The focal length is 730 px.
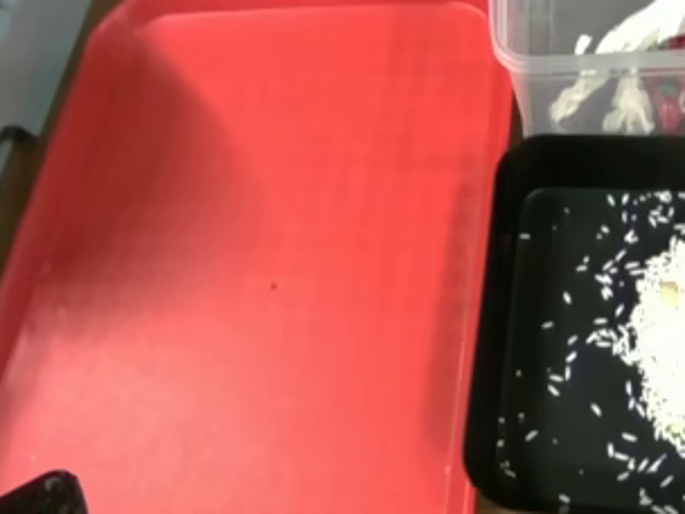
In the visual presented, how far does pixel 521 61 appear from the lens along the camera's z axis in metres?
0.31

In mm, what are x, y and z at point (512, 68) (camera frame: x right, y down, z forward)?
(76, -84, 317)

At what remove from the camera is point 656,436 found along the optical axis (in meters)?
0.33

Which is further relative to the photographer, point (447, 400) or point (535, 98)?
point (447, 400)

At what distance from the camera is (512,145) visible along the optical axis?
0.40 metres

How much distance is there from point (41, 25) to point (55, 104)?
2.11 inches

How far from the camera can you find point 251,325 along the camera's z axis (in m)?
0.42

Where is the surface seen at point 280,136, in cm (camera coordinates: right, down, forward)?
(-3.7, -7.6, 46.5)

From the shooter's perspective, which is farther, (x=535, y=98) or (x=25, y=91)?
(x=25, y=91)

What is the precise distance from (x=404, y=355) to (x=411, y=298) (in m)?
0.03

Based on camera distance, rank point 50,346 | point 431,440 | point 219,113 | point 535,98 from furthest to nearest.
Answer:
point 219,113 > point 50,346 > point 431,440 > point 535,98

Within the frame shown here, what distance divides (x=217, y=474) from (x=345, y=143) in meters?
0.20

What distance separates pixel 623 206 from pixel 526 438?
0.440 feet

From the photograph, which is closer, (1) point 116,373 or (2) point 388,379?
(2) point 388,379

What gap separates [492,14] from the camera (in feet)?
1.06

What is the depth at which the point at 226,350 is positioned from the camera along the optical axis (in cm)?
41.8

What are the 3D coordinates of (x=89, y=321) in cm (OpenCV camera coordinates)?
(-14.7, 3.7, 45.3)

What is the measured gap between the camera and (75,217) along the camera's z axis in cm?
48.7

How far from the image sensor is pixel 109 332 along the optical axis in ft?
1.46

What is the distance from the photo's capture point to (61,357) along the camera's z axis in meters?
0.45

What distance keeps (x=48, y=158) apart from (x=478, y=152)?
0.914 ft

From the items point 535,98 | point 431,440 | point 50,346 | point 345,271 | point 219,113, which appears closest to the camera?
point 535,98

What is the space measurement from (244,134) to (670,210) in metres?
0.26
